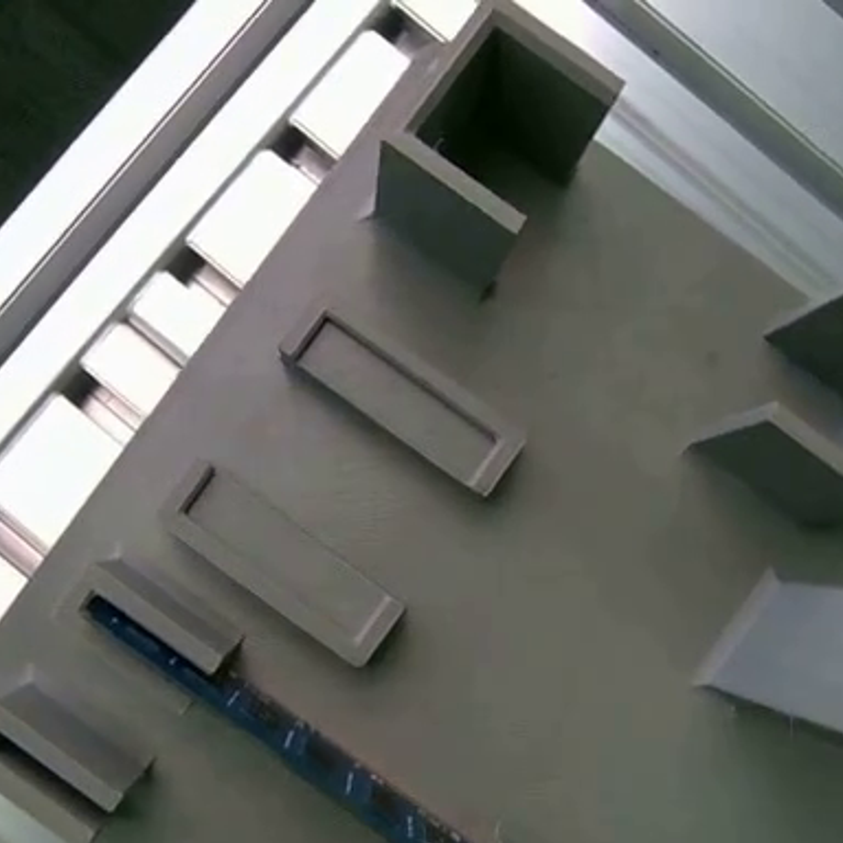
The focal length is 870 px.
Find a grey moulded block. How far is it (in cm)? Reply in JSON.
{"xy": [31, 747], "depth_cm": 18.2}
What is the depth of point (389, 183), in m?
0.184
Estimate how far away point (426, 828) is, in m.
0.198
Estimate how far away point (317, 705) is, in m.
0.206
